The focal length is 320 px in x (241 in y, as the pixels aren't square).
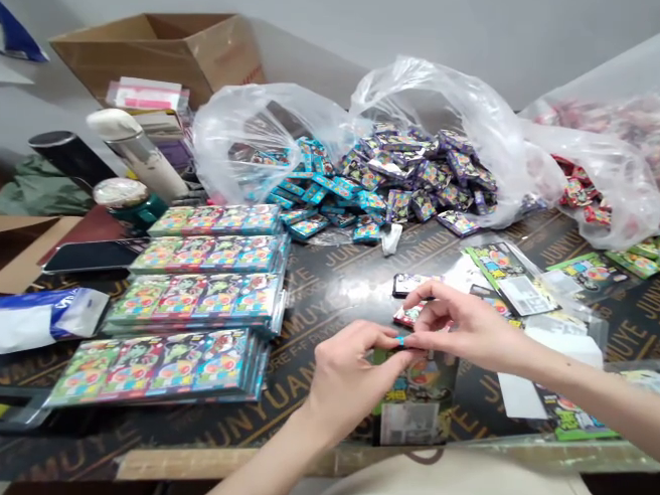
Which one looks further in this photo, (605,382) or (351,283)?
(351,283)

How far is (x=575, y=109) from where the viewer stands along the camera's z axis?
641mm

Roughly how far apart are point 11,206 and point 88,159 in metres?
1.160

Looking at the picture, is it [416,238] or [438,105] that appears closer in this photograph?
[416,238]

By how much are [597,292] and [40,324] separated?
2.739 feet

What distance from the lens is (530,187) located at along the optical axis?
0.549 metres

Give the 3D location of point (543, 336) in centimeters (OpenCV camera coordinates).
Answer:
(31.8, 17.7, 43.2)

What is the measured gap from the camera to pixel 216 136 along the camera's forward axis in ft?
1.761

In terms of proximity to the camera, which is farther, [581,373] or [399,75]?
[399,75]

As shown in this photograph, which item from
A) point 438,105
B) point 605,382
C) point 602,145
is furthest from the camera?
point 438,105

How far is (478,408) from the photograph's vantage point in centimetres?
39.4

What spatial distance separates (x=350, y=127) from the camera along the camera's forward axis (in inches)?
26.67

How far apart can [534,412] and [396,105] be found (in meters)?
0.751

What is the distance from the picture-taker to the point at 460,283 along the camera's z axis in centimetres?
51.2

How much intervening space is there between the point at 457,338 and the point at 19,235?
140.0 centimetres

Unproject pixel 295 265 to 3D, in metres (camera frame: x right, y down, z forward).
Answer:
(-0.056, 0.043, 0.602)

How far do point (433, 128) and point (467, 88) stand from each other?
21.6cm

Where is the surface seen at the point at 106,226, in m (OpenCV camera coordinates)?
(-0.444, -0.058, 0.725)

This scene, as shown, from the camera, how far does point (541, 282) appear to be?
50.3cm

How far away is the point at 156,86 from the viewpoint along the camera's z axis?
700mm

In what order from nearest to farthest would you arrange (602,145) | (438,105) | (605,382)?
(605,382) → (602,145) → (438,105)

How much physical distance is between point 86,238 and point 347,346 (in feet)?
2.192

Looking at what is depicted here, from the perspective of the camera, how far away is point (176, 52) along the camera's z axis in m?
0.646
